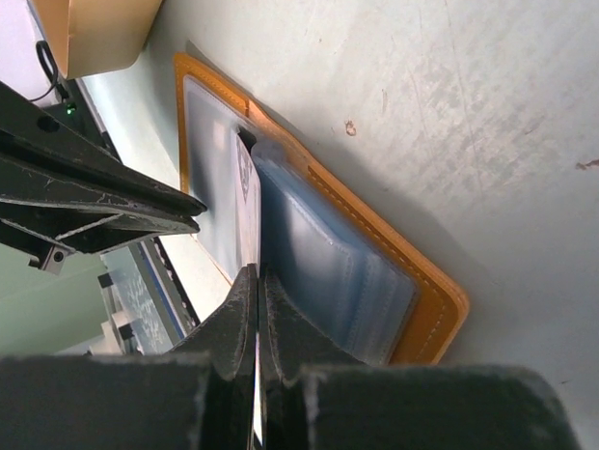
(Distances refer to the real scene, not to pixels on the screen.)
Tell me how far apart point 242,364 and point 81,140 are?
16.2cm

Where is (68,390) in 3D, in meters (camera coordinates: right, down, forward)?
(-0.017, 0.012, 0.030)

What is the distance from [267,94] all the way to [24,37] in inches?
27.60

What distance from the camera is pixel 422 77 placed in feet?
0.296

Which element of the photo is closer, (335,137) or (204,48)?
(335,137)

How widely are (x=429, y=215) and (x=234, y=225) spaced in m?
0.099

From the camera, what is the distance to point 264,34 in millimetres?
130

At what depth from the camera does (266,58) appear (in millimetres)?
134

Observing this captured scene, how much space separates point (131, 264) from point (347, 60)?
1.539ft

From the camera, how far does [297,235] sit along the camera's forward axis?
0.400ft

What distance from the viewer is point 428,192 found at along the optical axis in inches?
3.87

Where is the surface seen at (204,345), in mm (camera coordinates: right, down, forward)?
(-18, 23, 78)

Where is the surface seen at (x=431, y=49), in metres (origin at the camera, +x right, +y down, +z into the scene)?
(0.026, -0.035, 0.086)

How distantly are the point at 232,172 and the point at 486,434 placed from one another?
0.150 metres

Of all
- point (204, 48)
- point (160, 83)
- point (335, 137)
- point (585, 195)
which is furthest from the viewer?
point (160, 83)

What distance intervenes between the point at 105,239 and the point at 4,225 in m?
0.050

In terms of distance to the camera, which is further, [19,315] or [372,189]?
[19,315]

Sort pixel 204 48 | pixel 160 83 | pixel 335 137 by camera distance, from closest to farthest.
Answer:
pixel 335 137, pixel 204 48, pixel 160 83

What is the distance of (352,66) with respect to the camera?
0.344ft

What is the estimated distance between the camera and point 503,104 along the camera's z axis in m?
0.078

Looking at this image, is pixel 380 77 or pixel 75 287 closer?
pixel 380 77

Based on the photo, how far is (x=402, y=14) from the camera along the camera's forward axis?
0.089 metres

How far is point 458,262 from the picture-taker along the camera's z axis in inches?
3.84
